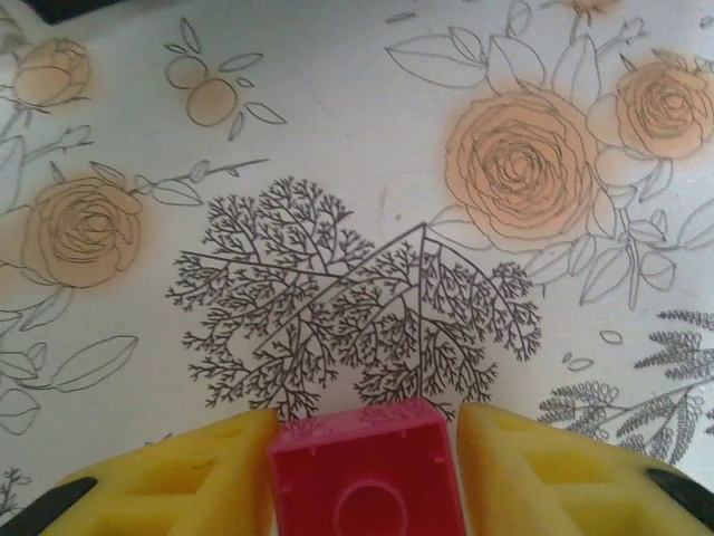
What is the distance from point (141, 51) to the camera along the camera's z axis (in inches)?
4.18

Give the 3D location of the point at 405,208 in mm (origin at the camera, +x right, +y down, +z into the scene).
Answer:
(11, -15, 105)

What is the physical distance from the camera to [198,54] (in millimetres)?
107

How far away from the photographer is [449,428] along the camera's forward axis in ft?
0.322

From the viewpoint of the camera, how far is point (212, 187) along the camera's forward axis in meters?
0.103

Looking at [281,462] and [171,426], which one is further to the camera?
[171,426]

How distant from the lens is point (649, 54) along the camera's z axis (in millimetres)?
113

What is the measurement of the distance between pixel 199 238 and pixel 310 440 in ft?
0.179

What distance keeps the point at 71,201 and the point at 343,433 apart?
83 mm

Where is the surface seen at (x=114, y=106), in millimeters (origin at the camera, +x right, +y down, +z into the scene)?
(-60, -39, 104)

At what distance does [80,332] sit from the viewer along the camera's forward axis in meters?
0.097

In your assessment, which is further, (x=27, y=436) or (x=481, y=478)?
(x=27, y=436)

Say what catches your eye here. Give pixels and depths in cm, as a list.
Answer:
- pink lego (363, 475): 7.1 cm

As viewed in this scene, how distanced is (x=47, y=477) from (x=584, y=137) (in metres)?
0.148

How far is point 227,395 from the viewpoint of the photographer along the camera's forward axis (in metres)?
0.097

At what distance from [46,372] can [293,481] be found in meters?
0.065

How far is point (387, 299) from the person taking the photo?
10.2cm
